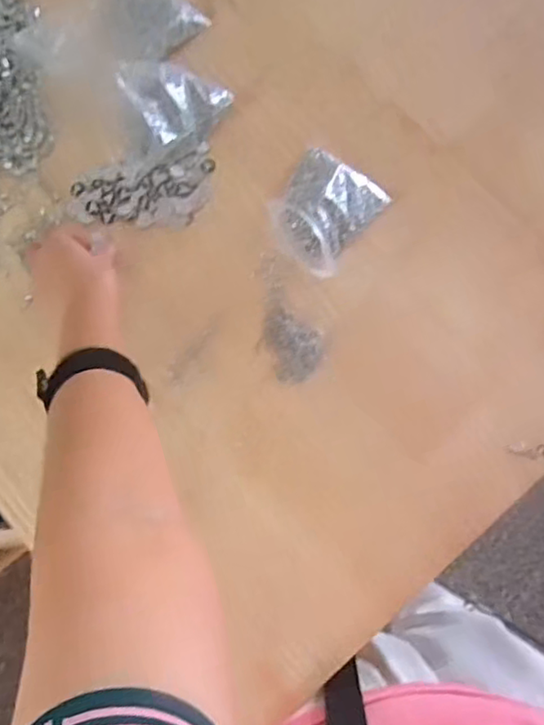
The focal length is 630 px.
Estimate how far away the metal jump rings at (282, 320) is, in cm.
56.3
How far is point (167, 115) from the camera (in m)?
0.531
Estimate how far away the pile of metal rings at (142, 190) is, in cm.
58.0
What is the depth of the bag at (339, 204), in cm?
56.4
